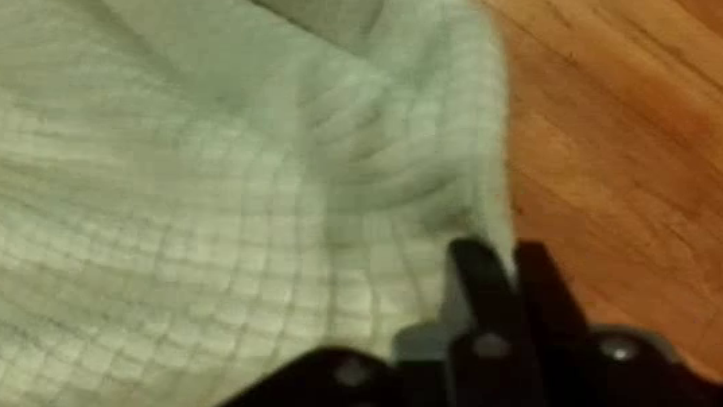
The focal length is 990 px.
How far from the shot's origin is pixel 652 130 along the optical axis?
3.672ft

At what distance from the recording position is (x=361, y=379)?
11.9 cm

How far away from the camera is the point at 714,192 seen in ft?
3.78

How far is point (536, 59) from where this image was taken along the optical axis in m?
1.07

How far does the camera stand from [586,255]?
44.01 inches

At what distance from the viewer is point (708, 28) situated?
3.677ft

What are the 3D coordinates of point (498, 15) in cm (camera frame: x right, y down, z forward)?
(14.3, -19.8, 105.0)

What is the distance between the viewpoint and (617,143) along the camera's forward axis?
1110 millimetres

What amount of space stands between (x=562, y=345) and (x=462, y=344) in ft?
0.05

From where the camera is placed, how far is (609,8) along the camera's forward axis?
3.552 feet

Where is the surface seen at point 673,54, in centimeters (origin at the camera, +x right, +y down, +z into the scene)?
(34.4, -16.5, 111.3)

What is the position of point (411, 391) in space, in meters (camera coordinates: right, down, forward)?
(0.006, 0.024, 0.128)

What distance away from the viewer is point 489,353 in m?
0.13
